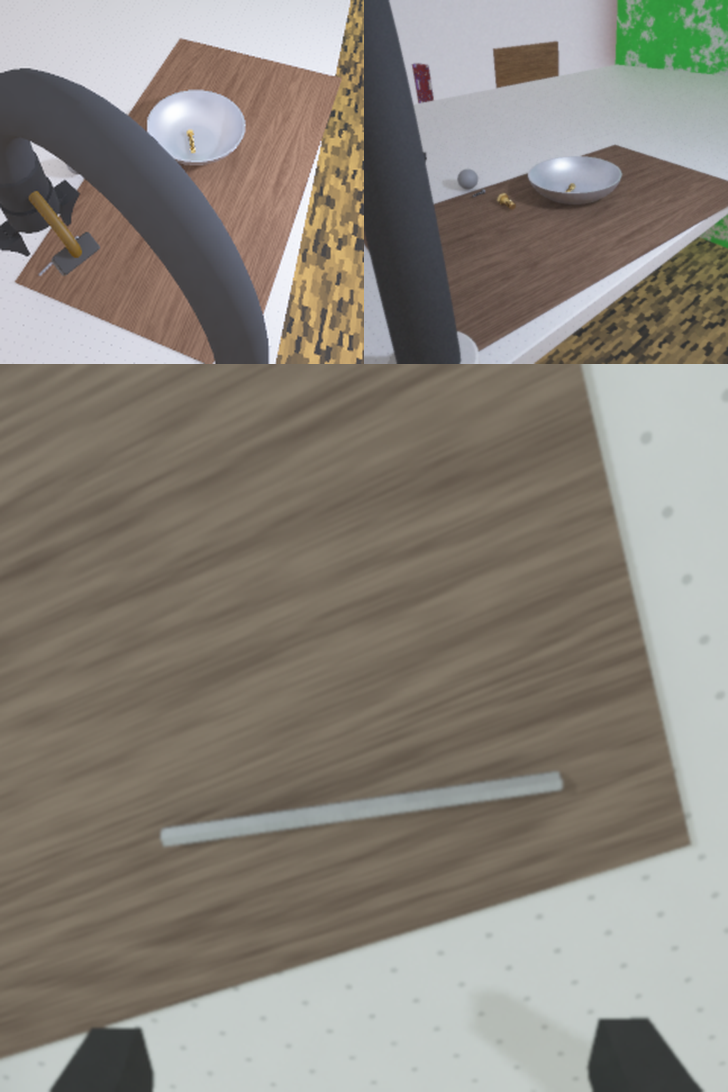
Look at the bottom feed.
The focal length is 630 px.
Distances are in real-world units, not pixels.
d(pixel x=150, y=436, pixel x=160, y=1053) - 15 cm
nearer to lens (pixel x=257, y=473 / pixel x=31, y=772) - pixel x=257, y=473
camera proximity pixel x=160, y=1053 vs pixel x=647, y=518 - pixel x=647, y=518
depth of pixel x=249, y=628 - 11 cm
Euclidean distance pixel x=257, y=473 to pixel x=31, y=772 - 7 cm
range to pixel x=150, y=436 - 10 cm
